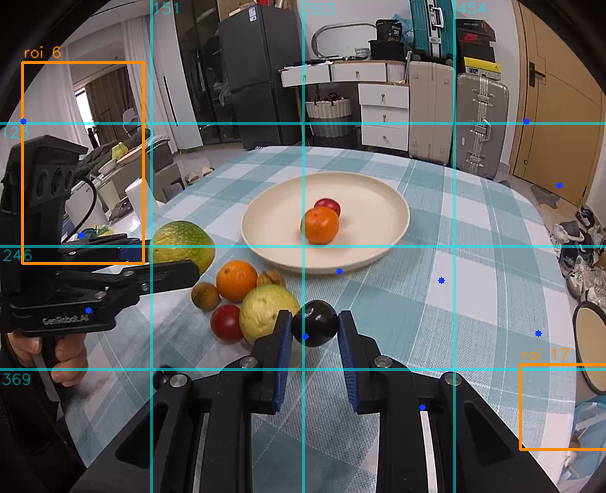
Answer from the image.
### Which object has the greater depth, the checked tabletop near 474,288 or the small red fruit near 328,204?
the small red fruit

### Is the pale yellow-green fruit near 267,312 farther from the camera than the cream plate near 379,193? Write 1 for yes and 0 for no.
0

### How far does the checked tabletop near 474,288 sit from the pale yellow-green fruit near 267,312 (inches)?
about 8.1 inches

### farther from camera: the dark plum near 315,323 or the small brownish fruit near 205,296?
the small brownish fruit

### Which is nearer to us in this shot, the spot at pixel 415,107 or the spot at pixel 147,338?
the spot at pixel 147,338

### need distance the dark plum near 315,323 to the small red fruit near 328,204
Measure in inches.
about 7.6 inches

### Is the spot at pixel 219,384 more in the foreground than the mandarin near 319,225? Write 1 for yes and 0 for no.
1

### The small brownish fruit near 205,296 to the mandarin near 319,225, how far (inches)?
about 5.5 inches

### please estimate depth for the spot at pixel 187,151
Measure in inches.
about 114.7 inches

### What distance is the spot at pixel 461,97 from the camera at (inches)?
about 38.1 inches

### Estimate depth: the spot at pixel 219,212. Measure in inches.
about 14.3 inches

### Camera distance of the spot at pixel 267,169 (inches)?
about 18.6 inches

